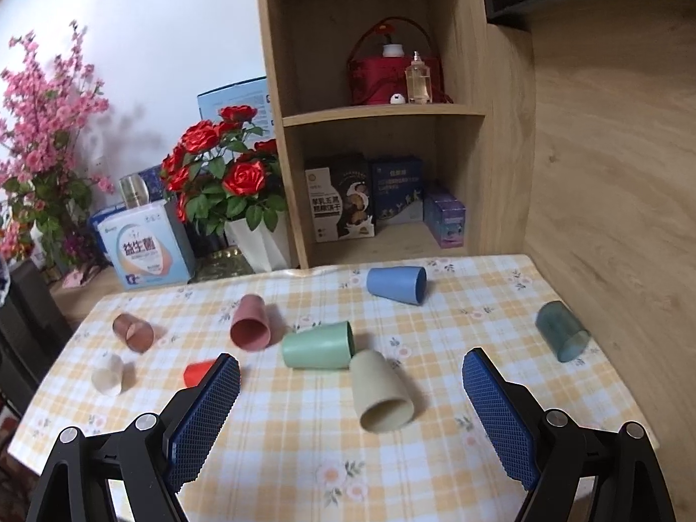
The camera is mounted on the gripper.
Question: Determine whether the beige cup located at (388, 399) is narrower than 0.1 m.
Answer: Yes

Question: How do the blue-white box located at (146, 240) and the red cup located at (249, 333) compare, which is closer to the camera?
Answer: The red cup

